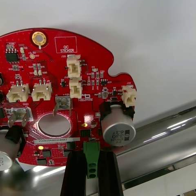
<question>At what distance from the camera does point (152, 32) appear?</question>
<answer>About 4.0in.</answer>
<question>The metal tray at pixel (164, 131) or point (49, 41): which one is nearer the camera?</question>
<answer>Point (49, 41).</answer>
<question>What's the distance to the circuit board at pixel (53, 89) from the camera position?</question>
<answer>About 3.7in.</answer>
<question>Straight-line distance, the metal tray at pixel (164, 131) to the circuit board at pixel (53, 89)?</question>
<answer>About 4.1in.</answer>
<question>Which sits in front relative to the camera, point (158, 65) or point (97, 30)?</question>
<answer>Point (97, 30).</answer>
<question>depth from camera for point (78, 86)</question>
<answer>About 3.4in.</answer>
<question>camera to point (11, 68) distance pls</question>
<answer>About 3.4in.</answer>
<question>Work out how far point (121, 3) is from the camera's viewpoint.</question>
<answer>About 3.5in.</answer>
